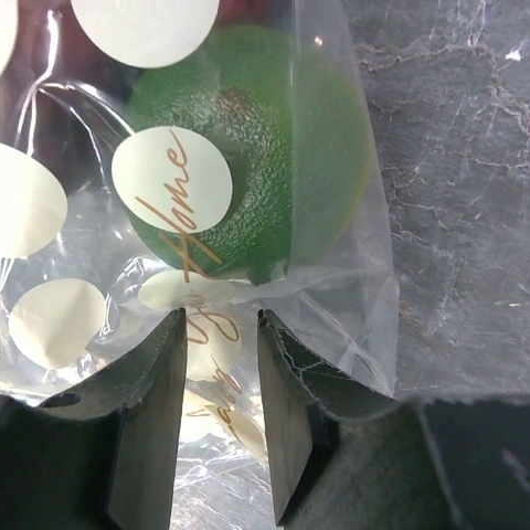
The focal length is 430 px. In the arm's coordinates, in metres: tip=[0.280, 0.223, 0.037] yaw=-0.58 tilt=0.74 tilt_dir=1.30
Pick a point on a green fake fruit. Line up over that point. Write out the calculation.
Green fake fruit: pixel (276, 105)
Spot straight below the gripper: (221, 315)
Offset right in the image ≈ 0.023 m
Offset up in the image ≈ 0.063 m
Image right, in the arm's axes = (cos(yaw), sin(yaw)) = (cos(-0.58), sin(-0.58)) = (0.836, -0.548)
Image up, in the arm's axes = (-sin(yaw), cos(yaw)) = (0.548, 0.836)
Move = offset right × image right + offset up × image up = 0.023 × (0.836, -0.548) + 0.063 × (0.548, 0.836) = (0.054, 0.040) m
Target = tip + move = (0.280, 0.223) + (0.054, 0.040) = (0.334, 0.263) m
Distance to move = √(0.054² + 0.040²) = 0.067 m
Lined up already (within 0.02 m)? 0.067 ≥ 0.02, so no
